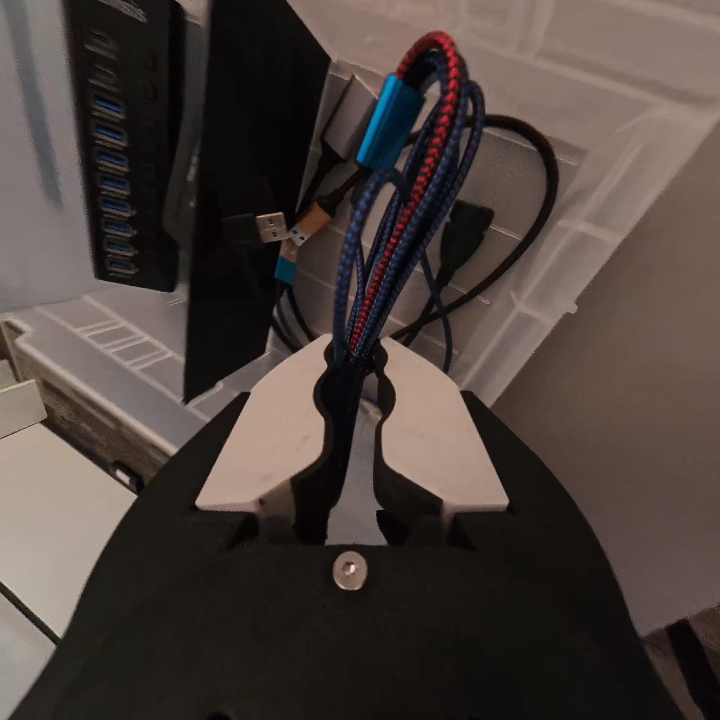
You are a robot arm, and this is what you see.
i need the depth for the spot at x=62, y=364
I'd say 18.0 cm.

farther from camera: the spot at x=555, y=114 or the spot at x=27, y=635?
The more distant is the spot at x=27, y=635.

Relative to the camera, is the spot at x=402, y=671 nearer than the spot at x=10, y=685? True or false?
True

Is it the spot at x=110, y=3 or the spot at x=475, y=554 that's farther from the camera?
Looks like the spot at x=110, y=3.

